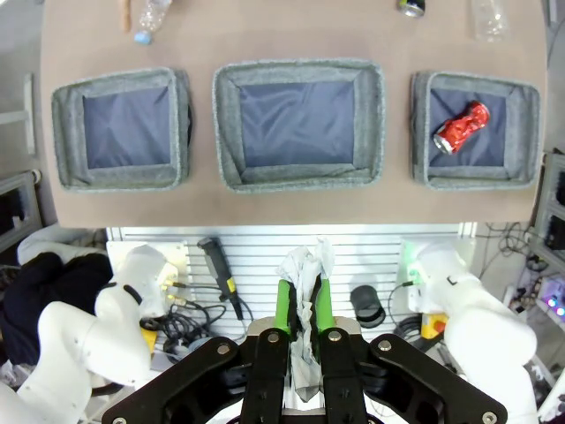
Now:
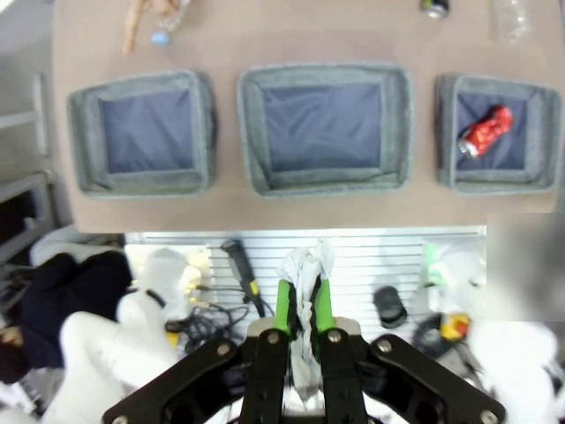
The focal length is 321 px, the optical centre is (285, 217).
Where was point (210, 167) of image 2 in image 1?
[185, 162]
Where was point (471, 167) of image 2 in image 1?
[447, 163]
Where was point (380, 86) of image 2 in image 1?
[353, 83]
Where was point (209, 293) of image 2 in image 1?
[186, 291]
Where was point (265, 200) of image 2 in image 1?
[236, 195]
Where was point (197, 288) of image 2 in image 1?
[174, 285]
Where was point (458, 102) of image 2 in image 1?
[433, 99]
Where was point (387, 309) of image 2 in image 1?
[364, 309]
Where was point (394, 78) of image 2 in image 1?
[368, 75]
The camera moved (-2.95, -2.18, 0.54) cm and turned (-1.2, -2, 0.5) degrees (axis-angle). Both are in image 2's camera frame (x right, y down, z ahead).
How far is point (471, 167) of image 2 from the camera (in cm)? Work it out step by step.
In image 1: (447, 163)
Lens distortion: too large to triangulate
Estimated depth ≈ 58.6 cm
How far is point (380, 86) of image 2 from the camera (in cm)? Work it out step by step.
In image 1: (353, 83)
Lens distortion: too large to triangulate
Estimated depth ≈ 53.9 cm
